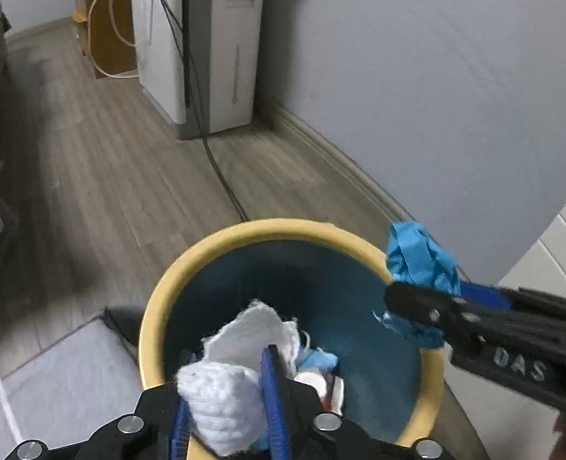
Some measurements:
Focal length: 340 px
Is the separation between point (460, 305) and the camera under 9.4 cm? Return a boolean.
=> false
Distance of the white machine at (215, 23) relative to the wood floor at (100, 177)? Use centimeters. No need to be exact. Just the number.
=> 46
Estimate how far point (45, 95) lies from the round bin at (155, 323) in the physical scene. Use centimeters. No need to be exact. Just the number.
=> 131
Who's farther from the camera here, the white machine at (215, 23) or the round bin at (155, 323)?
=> white machine
